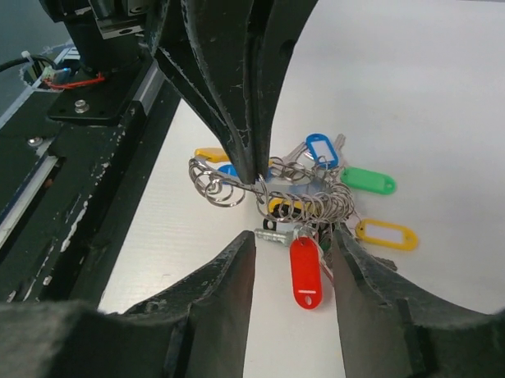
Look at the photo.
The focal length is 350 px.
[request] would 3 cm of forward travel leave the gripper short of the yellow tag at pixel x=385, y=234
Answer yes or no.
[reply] Yes.
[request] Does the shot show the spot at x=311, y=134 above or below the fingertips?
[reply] Above.
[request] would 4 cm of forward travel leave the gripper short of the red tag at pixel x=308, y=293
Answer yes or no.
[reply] No.
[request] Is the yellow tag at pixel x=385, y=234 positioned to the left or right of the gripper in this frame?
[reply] right
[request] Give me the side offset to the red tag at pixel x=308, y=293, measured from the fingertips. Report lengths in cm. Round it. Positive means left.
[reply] -1
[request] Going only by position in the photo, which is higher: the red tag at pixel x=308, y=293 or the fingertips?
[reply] The fingertips.
